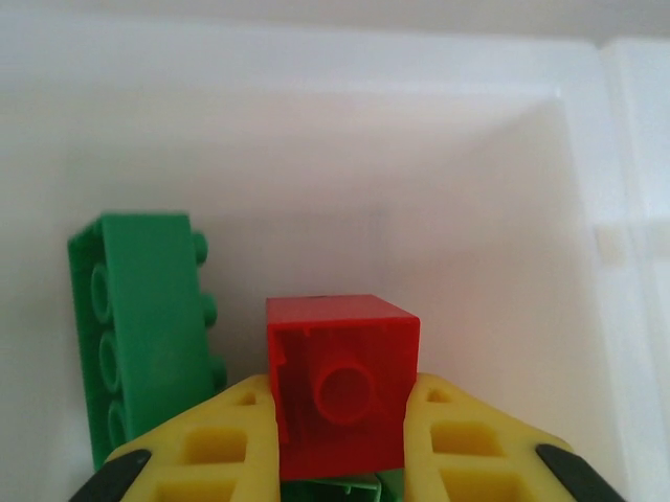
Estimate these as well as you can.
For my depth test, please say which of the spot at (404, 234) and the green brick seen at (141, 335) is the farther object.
The spot at (404, 234).

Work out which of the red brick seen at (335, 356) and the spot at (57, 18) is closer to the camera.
The red brick seen at (335, 356).

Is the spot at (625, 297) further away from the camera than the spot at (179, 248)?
Yes.

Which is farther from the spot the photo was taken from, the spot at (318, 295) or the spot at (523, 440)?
The spot at (318, 295).

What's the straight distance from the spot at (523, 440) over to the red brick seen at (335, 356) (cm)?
3.6 cm.

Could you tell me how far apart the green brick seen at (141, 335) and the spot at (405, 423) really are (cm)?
5.5 cm.

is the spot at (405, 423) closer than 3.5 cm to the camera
No.

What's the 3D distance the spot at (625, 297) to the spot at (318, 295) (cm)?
10.8 cm.

